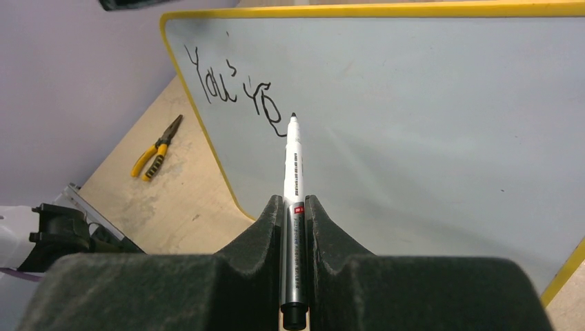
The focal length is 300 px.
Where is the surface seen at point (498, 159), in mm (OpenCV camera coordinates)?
(116, -6, 171)

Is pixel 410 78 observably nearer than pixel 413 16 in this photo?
No

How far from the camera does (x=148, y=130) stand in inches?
26.46

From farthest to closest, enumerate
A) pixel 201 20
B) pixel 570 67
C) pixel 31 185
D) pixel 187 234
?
pixel 31 185
pixel 187 234
pixel 201 20
pixel 570 67

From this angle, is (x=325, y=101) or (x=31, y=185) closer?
(x=325, y=101)

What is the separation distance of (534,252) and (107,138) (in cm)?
79.7

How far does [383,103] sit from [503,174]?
0.270ft

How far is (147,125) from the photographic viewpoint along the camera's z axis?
0.685 m

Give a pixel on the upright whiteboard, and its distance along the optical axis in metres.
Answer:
[428,138], 0.189 metres

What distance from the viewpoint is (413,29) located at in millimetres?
155

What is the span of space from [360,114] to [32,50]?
2.171 feet

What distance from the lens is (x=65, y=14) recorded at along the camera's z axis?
1.869 ft

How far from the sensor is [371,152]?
0.222 meters

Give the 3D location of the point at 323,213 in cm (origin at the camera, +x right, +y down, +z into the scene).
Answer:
(1.0, 1.8, 12.1)

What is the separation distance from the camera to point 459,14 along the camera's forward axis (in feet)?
0.454

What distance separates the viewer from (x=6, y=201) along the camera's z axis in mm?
588

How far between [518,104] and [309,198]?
0.115m

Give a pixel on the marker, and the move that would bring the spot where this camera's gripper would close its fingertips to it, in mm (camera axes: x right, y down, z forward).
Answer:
(292, 158), offset (-1, -32, 16)

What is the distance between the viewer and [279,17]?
197 mm
